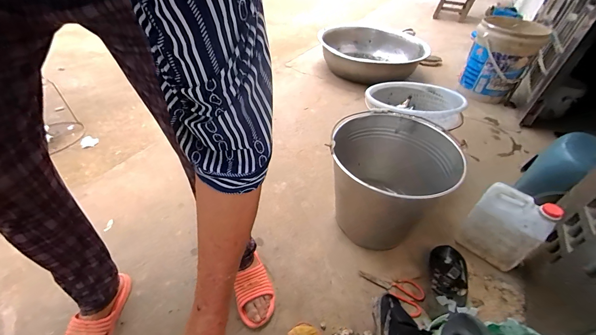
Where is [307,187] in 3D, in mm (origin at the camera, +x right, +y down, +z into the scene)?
(33, 70, 968)

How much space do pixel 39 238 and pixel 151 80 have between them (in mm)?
328

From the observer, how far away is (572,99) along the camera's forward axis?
1.320m

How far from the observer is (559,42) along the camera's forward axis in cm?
119.1

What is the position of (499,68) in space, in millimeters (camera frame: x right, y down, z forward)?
(975, -479, 1337)

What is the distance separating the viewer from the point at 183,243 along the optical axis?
2.533 ft

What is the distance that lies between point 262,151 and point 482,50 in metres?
1.558

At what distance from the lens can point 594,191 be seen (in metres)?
0.786

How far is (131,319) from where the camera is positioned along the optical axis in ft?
2.064

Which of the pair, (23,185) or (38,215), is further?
(38,215)

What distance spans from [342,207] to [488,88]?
1169 millimetres

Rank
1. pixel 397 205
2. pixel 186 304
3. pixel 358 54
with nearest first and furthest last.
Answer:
1. pixel 397 205
2. pixel 186 304
3. pixel 358 54

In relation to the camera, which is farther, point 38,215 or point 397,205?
point 397,205

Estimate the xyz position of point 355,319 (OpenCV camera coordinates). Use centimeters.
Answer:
(13.6, 36.0, 65.4)

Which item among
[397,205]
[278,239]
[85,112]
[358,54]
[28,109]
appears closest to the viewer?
[28,109]

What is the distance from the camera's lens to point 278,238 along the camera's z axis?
0.814m

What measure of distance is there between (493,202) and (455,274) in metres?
0.220

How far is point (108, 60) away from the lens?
1.841m

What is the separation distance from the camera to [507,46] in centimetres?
133.3

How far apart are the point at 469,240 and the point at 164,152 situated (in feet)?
3.442

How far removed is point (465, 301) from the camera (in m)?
0.678

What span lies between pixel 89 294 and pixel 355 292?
0.597m
